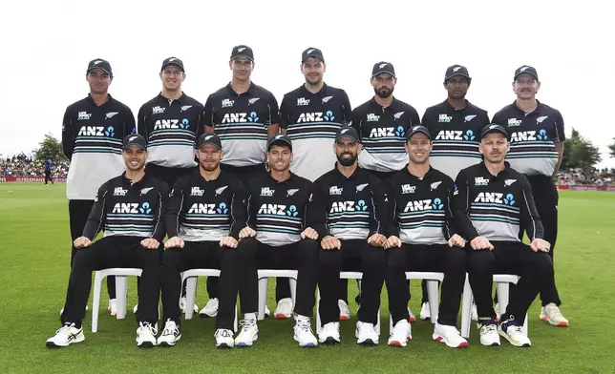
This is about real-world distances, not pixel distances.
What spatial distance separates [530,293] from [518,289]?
0.35 feet

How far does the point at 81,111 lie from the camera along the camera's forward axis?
5766 millimetres

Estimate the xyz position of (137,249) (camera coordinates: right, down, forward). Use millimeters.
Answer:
(-1513, 555, 4910)

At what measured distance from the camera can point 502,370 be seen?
3.94 meters

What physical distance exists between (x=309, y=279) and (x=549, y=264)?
2.04 metres

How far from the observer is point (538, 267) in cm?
467

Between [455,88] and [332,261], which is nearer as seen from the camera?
[332,261]

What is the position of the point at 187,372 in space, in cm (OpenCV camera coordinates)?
(-83, 129, 383)

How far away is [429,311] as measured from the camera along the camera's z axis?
5.57 m

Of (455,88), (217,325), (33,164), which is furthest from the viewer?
(33,164)

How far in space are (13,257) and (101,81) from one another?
14.4ft

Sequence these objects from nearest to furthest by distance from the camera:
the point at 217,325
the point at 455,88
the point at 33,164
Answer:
the point at 217,325
the point at 455,88
the point at 33,164

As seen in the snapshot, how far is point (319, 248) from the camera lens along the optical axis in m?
4.80

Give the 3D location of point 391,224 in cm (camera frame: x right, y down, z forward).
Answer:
(76, 34, 500)

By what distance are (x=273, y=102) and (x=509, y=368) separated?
347 cm

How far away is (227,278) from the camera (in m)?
4.65

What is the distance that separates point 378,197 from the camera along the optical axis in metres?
5.07

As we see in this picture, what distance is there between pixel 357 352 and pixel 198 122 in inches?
114

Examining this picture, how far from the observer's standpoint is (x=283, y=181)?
5.22 m

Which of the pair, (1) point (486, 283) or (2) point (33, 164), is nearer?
(1) point (486, 283)

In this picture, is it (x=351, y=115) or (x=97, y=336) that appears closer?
(x=97, y=336)

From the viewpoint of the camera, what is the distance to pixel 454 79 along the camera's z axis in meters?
5.68

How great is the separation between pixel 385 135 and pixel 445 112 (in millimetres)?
662
